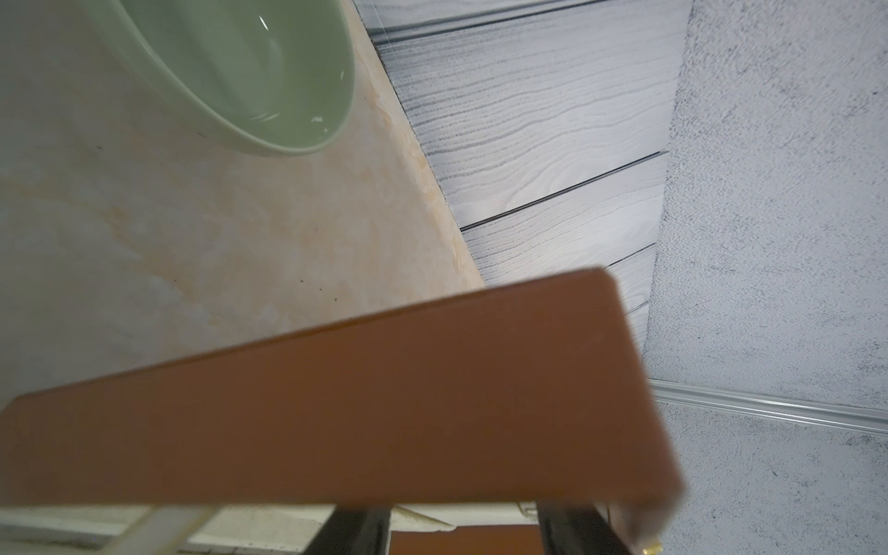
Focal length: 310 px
Lining the jaws up with the green bowl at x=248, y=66 requires a translation of 11 cm to the left and 11 cm up.
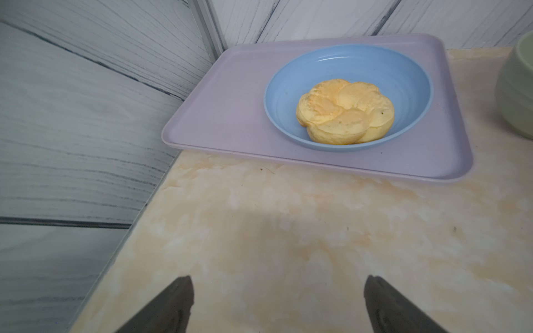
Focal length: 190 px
Lining the jaws up with the blue plate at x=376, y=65 requires a translation of 15 cm to the right and 10 cm up.
